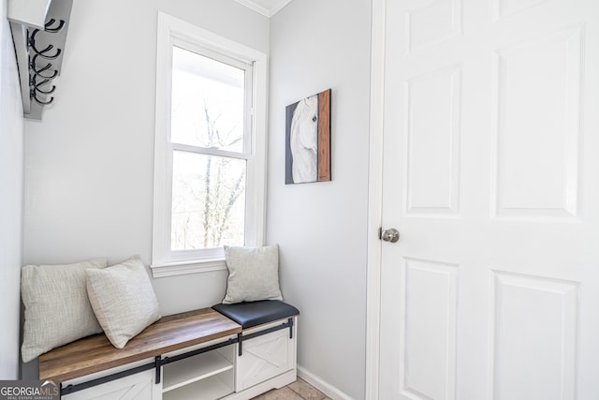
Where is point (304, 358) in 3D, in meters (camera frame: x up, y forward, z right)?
(-1.08, 2.09, 0.04)

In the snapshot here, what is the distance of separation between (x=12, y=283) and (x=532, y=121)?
186 cm

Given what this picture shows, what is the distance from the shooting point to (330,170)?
1909 mm

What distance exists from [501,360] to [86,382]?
67.2 inches

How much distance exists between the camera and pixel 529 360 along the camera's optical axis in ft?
3.79

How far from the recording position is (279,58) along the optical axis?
235cm

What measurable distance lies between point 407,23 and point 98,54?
1.68 metres

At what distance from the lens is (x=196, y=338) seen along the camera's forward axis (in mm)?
1586

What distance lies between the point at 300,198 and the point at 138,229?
1.03 meters

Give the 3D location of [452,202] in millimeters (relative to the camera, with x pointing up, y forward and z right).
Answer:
(-13, 1367, 682)

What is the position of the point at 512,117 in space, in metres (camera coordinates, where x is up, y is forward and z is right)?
(0.32, 1.20, 0.83)

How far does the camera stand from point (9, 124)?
69 centimetres

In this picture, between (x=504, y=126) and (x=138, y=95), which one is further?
(x=138, y=95)

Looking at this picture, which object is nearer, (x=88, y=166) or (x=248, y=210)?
(x=88, y=166)

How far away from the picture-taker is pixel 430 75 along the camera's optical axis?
145cm

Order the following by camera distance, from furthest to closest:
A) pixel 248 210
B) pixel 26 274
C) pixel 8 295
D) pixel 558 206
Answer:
pixel 248 210, pixel 26 274, pixel 558 206, pixel 8 295

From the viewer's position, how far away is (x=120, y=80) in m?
1.79

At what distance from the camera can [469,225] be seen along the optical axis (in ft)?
4.30

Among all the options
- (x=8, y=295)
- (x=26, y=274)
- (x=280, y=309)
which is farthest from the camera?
(x=280, y=309)

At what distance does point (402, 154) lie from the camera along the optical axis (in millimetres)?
1548

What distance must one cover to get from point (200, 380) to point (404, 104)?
2.00 metres

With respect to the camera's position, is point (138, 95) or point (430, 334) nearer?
point (430, 334)

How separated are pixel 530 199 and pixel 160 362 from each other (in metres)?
1.75
